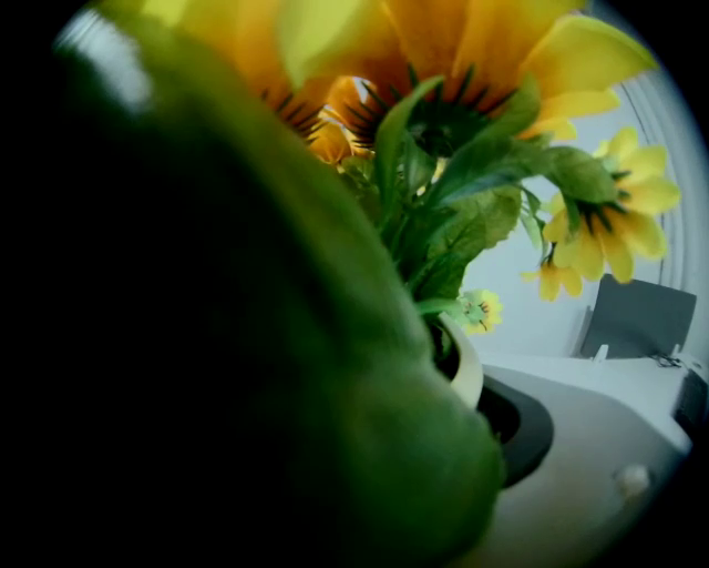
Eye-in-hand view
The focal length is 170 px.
What is the true 3D distance from the point at 496,276 to the point at 493,272? Roughly is fine.
Answer: Somewhere around 17 mm.
At what distance from the camera does the point at 496,276 appear? Roughly is fine.
Answer: Looks like 395 mm.
Camera distance of the point at 493,272? Roughly is fine.
Answer: Approximately 398 mm.
